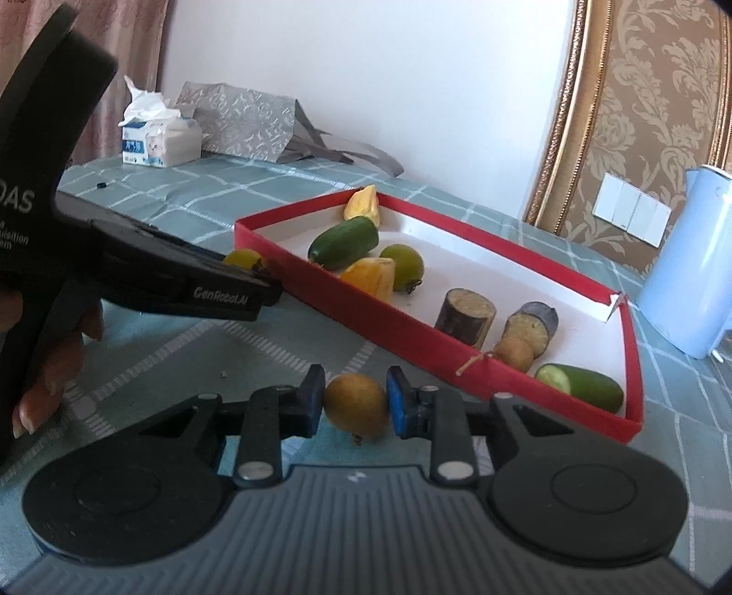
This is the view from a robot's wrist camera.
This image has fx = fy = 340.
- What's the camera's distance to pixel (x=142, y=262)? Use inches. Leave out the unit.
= 3.8
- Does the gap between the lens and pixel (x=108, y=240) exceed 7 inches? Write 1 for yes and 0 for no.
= 0
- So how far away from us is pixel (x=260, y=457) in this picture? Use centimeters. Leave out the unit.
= 6.1
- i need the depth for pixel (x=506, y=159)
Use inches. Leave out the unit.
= 25.5
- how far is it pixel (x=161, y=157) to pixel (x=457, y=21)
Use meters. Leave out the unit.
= 0.660
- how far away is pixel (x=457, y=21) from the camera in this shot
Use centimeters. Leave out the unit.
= 54.9
